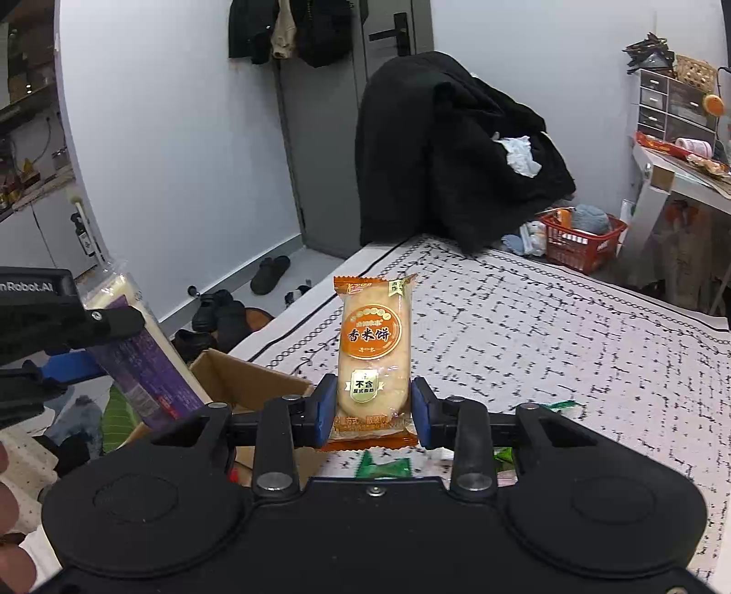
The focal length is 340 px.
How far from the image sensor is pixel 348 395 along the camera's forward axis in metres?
0.13

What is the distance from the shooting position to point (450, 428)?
0.297 feet

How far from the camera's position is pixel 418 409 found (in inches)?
4.34

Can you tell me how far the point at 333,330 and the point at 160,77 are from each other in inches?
44.41

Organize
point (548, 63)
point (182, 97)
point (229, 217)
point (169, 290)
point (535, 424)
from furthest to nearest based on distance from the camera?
point (229, 217) → point (169, 290) → point (182, 97) → point (548, 63) → point (535, 424)

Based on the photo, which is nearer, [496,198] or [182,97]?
[496,198]

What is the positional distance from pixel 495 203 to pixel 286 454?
62.2 cm

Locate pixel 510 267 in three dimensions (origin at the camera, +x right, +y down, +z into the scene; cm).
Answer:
(22.3, -5.5, 53.3)

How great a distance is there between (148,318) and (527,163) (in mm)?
680

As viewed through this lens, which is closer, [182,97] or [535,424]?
[535,424]

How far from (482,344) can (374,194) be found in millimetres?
338

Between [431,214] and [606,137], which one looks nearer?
[431,214]

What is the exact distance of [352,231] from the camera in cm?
143.5

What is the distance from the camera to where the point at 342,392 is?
130 millimetres

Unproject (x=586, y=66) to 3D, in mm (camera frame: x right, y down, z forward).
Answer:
(539, -597, 588)

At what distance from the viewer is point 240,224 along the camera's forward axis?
1.35 m

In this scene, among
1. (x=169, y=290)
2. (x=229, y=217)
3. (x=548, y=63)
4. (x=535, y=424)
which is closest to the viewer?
(x=535, y=424)

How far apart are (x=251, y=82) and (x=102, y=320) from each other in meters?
1.41

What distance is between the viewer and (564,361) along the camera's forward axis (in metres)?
0.37

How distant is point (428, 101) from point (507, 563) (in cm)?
56.4

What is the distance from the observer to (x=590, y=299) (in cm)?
45.0

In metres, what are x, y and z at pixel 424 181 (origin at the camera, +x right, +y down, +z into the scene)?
(0.082, -0.200, 0.544)

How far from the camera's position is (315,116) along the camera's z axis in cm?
121.8
